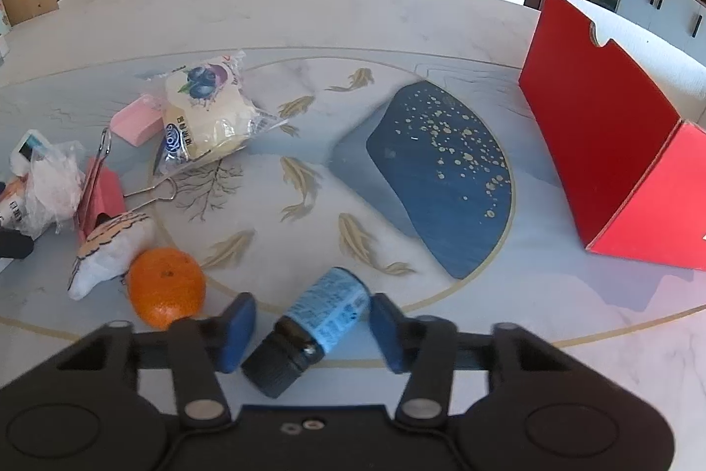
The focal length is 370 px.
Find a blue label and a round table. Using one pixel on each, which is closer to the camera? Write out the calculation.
Blue label: pixel (313, 330), depth ≈ 12.4 cm
Round table: pixel (372, 8), depth ≈ 40.9 cm
Depths: 12.4 < 40.9
Closer to the camera: blue label
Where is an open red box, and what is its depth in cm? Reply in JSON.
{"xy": [620, 147], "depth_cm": 15.5}
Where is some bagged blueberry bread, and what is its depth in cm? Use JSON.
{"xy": [204, 112], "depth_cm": 19.9}
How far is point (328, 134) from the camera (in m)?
0.247
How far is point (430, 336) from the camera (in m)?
0.085
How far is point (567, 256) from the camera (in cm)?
18.6
